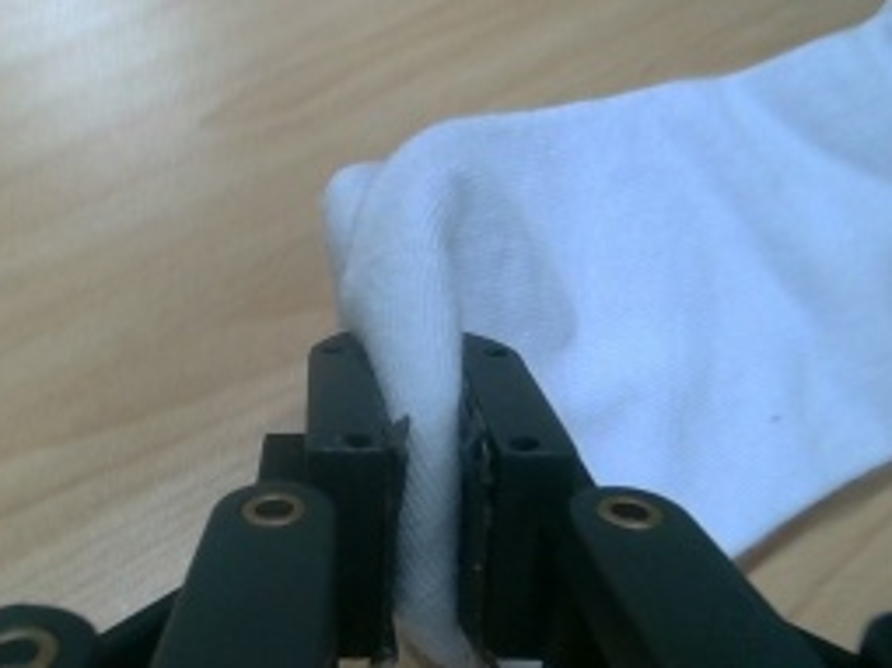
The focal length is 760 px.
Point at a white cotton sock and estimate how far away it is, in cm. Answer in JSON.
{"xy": [771, 250], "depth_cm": 14.8}
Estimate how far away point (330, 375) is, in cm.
9.8
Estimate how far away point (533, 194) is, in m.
0.13
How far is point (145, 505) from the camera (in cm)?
14.7
